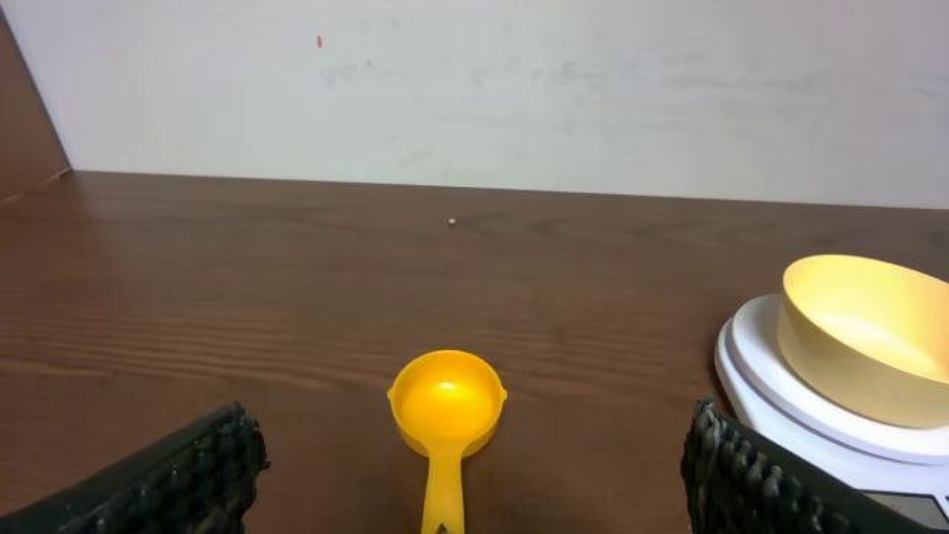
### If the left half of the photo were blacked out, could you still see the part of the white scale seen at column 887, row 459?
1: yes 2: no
1

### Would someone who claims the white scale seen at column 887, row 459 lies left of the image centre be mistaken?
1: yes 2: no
1

